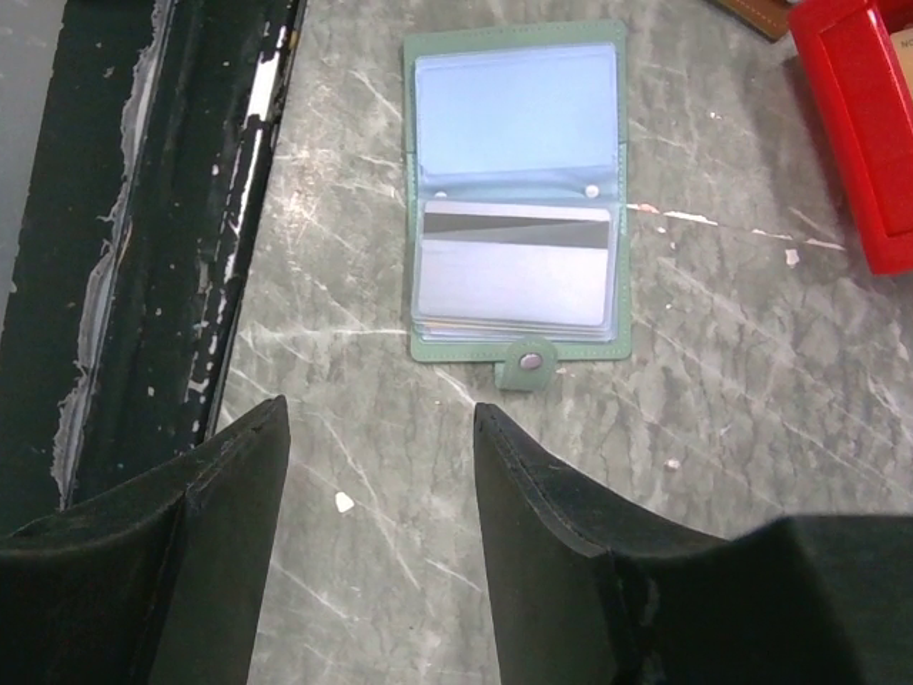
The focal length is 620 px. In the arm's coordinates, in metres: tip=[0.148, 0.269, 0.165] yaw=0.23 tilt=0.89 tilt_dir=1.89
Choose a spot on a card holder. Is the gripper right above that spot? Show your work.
Card holder: pixel (517, 150)
Going straight down, the gripper lands at: (424, 381)
Offset right in the image ≈ 0.045 m
Offset up in the image ≈ 0.110 m
Image right, in the arm's axes = (cos(yaw), sin(yaw)) = (cos(0.23), sin(0.23)) = (0.974, 0.228)
Image up, in the arm's axes = (-sin(yaw), cos(yaw)) = (-0.228, 0.974)
Move = offset right * image right + offset up * image up = 0.045 * (0.974, 0.228) + 0.110 * (-0.228, 0.974) = (0.019, 0.117) m
Goal = tip + move = (0.148, 0.269) + (0.019, 0.117) = (0.167, 0.386) m
Length of the move = sqrt(0.019^2 + 0.117^2) = 0.119 m
Lined up (within 0.02 m)? 0.119 >= 0.02, so no
